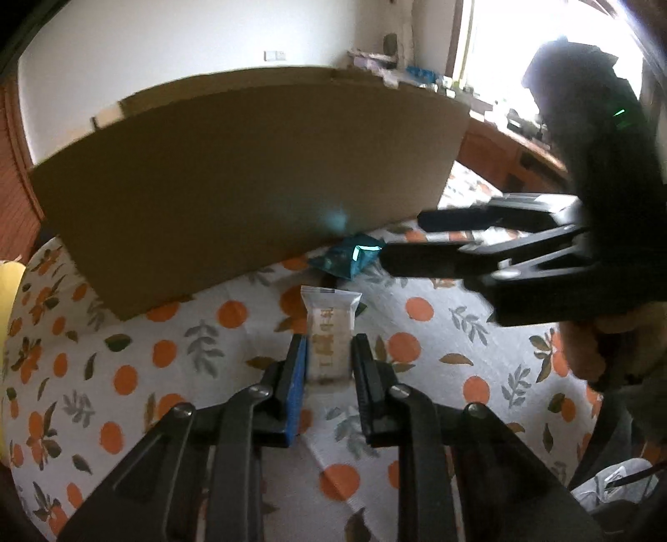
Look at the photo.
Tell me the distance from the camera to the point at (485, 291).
about 7.9 centimeters
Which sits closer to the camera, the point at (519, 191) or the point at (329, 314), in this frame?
the point at (329, 314)
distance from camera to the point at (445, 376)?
about 13.4 centimeters
